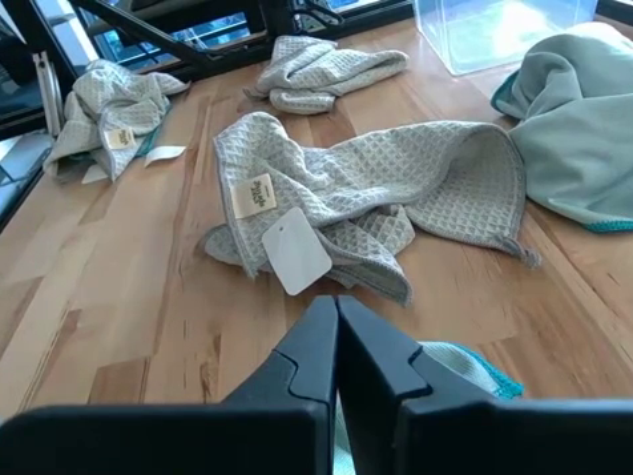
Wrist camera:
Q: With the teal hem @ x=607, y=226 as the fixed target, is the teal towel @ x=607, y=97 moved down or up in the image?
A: down
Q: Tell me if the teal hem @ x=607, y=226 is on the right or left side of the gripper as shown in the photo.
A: right
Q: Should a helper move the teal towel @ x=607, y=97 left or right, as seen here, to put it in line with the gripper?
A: left
